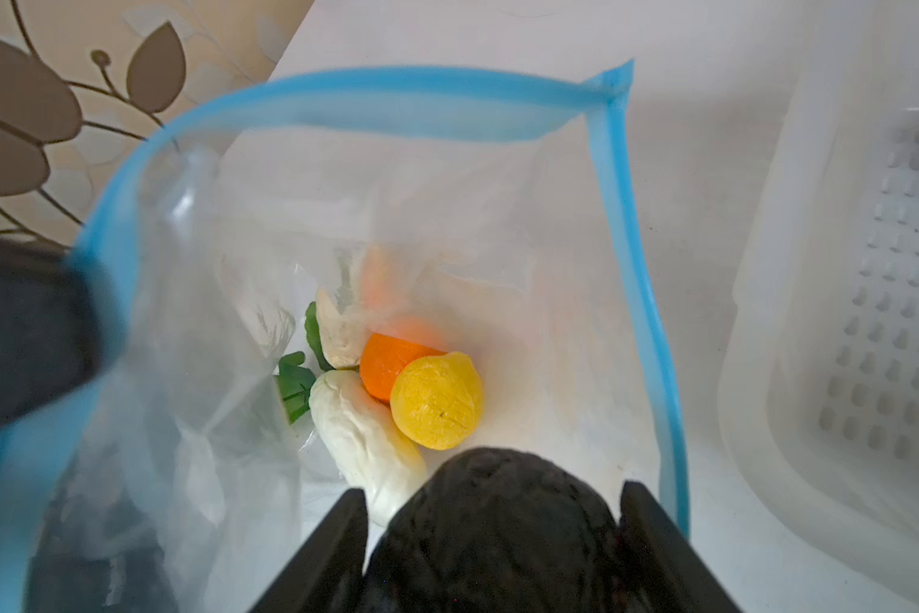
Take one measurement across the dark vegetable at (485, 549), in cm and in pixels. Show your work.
Real size: about 4.5 cm
Opposite edges: (375, 550), (618, 548)
Apparent size = sqrt((618 - 375)^2 + (550 - 548)^2) = 243 px
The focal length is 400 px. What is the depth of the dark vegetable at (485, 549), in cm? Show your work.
Distance from the camera = focal length * real size / apparent size = 400 * 4.5 / 243 = 7.4 cm
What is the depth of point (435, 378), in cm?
23.5
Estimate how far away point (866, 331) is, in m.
0.208
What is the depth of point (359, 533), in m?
0.077
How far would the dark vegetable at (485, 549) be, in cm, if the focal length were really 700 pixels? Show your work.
Distance from the camera = focal length * real size / apparent size = 700 * 4.5 / 243 = 13.0 cm
